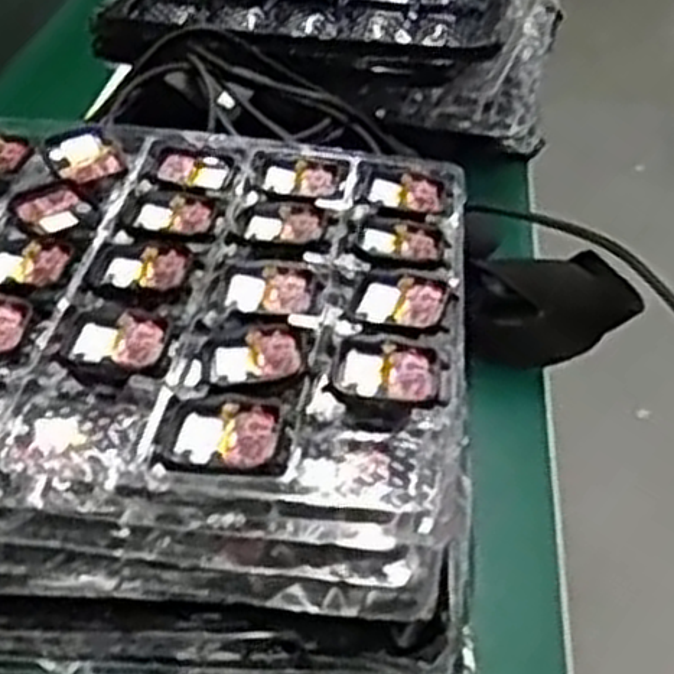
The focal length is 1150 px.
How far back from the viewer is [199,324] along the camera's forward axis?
49.4cm

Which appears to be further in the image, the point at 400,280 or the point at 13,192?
the point at 13,192

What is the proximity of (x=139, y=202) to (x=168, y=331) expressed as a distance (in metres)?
0.103

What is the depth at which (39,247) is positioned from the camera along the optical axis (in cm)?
52.6

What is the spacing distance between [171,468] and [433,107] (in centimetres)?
42.0

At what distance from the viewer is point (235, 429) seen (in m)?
0.435

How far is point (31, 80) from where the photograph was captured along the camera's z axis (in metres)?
1.393

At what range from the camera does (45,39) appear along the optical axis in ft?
4.519

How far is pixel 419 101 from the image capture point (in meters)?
0.765

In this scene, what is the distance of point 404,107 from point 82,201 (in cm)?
29.3

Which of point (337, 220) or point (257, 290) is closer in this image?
point (257, 290)

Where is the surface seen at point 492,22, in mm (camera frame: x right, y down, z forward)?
(103, -207, 738)

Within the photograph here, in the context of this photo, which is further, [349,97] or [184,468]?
[349,97]

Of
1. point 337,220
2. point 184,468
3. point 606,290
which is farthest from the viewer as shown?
point 606,290

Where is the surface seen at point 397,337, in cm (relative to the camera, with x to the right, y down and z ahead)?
(2.5, 0.0, 47.9)

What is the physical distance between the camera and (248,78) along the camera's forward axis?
0.681 m

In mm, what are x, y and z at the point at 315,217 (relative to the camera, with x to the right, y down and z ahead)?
(-11, -59, 558)

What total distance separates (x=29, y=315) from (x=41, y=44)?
3.198 feet

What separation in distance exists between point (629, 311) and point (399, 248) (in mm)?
161

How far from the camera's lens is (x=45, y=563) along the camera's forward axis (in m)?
0.434

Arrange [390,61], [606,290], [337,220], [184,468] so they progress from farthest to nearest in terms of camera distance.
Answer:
[390,61] → [606,290] → [337,220] → [184,468]

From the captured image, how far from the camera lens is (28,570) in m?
0.434

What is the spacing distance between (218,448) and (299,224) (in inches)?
6.20
